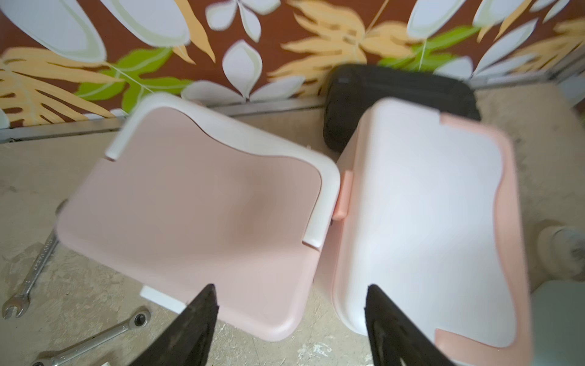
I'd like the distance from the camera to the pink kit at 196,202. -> 170 mm
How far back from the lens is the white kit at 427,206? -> 183 mm
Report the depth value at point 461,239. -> 176 mm
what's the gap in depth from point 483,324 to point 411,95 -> 176 mm
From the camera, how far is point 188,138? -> 187 mm
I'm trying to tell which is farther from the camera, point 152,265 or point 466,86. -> point 466,86
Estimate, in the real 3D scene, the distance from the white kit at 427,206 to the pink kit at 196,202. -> 201 mm
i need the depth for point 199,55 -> 311 mm
